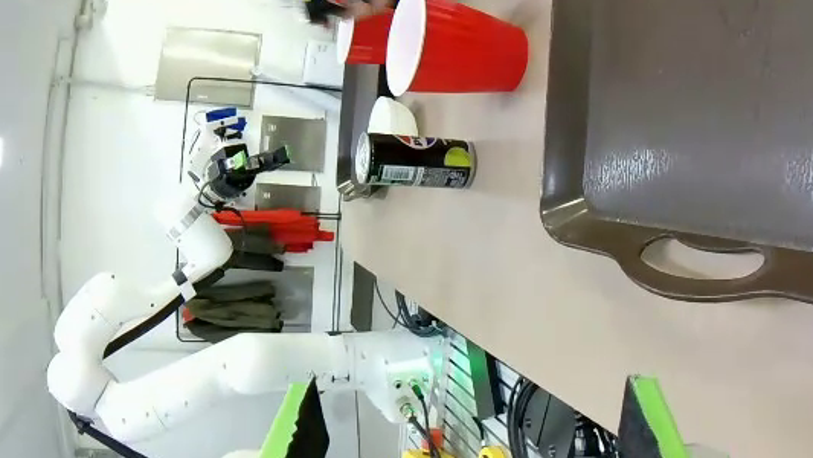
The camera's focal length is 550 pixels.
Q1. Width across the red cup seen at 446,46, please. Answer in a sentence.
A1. For the red cup seen at 446,46, the width is 77 mm.

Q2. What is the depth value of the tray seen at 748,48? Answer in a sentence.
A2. From where the picture was taken, the tray seen at 748,48 is about 257 mm away.

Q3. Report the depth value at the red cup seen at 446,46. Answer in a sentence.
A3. Looking through the camera, the red cup seen at 446,46 is about 431 mm away.

